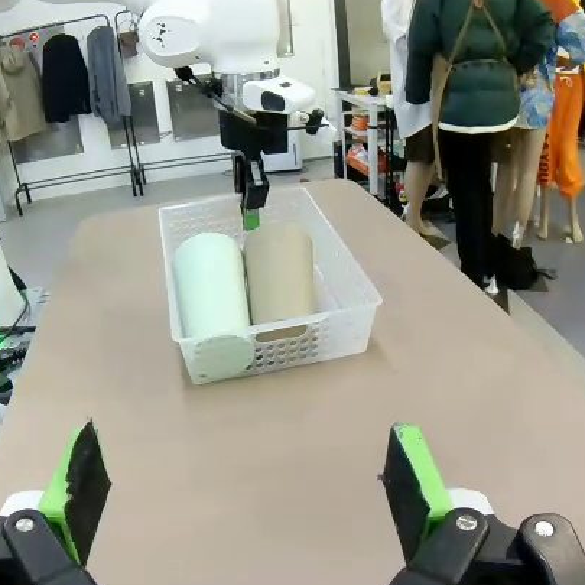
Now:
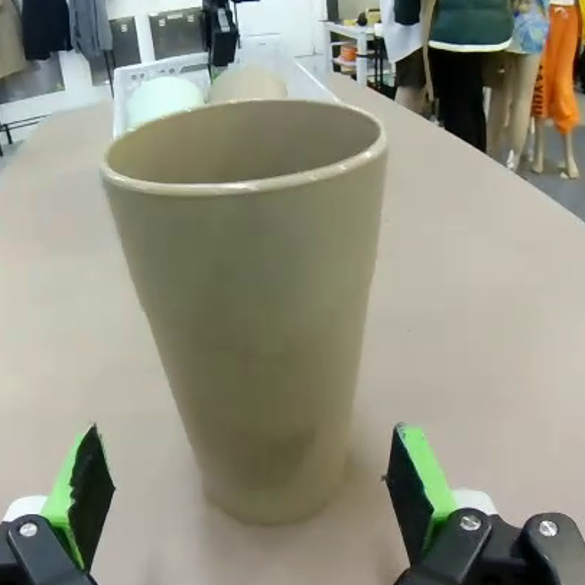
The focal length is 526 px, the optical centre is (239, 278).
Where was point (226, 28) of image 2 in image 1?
[258, 181]
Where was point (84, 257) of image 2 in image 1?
[145, 400]
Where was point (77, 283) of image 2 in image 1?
[143, 427]
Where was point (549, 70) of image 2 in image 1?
[555, 137]
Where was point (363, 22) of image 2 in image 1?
[374, 92]
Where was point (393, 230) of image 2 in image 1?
[400, 381]
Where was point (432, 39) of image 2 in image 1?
[442, 121]
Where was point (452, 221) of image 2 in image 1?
[449, 370]
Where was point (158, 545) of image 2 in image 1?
out of view
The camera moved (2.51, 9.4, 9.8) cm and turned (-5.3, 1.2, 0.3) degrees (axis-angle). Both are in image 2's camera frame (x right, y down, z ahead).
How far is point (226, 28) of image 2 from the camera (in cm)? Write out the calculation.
Same point in image 1: (258, 181)
Lens distortion: too large to triangulate
Depth ≈ 54.0 cm
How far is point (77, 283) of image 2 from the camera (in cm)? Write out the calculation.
Same point in image 1: (143, 427)
Lens distortion: too large to triangulate
Depth ≈ 40.0 cm
